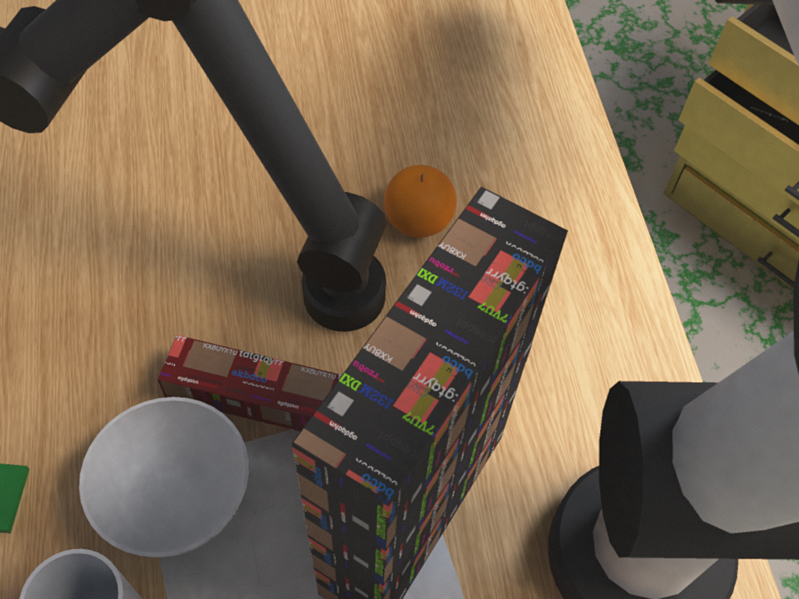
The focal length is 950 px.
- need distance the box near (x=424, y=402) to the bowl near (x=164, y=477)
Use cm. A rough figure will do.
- I get 37 cm.
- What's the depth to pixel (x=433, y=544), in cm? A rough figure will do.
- 75 cm or so.
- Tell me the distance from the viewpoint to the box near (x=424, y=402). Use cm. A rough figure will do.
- It's about 49 cm away.
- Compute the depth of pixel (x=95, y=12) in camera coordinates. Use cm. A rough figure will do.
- It's 60 cm away.
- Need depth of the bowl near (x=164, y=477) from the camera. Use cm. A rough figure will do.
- Its depth is about 78 cm.
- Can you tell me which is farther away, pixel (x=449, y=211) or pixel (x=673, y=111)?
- Pixel (x=673, y=111), I'd say.
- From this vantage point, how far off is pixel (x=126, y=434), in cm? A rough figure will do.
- Close to 78 cm.
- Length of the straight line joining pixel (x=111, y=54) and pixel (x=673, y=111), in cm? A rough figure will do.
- It comes to 149 cm.
